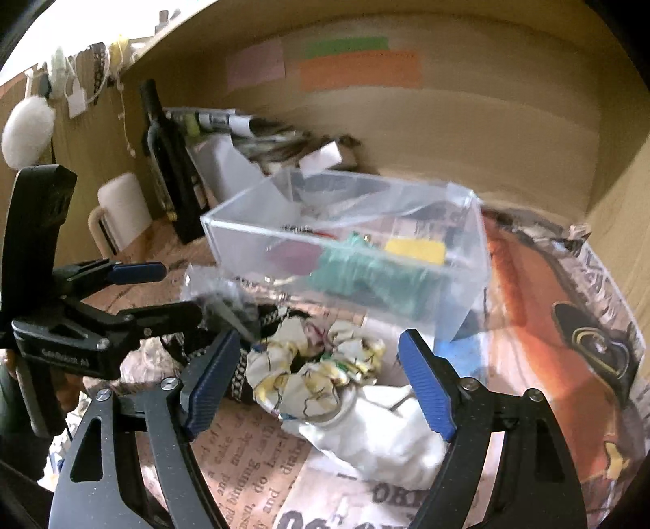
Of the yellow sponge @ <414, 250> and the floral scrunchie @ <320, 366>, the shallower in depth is the floral scrunchie.
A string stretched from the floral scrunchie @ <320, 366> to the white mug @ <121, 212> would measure 0.40 m.
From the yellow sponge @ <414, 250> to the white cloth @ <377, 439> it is 0.18 m.
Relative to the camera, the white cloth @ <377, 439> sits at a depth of 0.10 m.
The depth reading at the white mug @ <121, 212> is 0.31 m.
